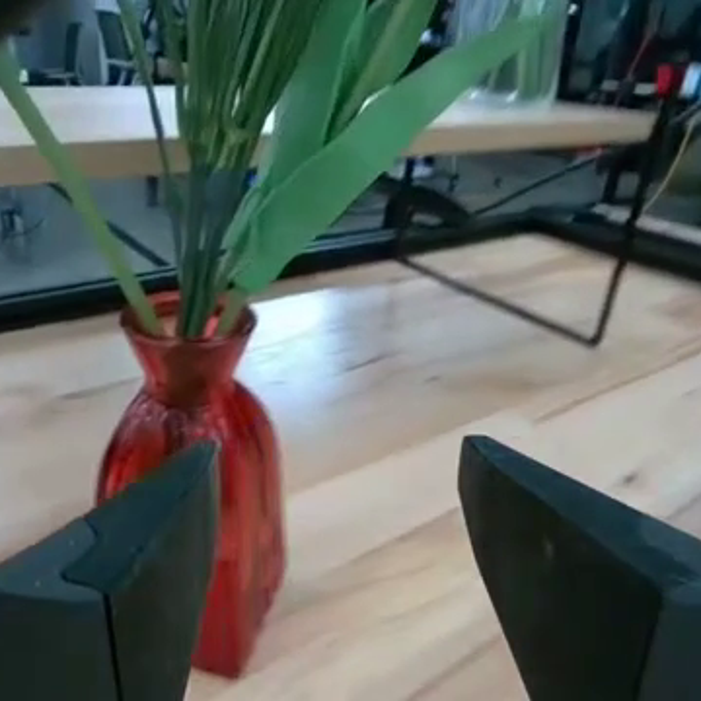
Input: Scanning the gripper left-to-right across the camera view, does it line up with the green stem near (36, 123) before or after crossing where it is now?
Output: before
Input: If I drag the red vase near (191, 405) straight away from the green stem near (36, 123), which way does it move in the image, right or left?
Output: right
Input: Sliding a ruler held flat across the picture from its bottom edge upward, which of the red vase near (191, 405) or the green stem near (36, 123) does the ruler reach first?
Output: the red vase
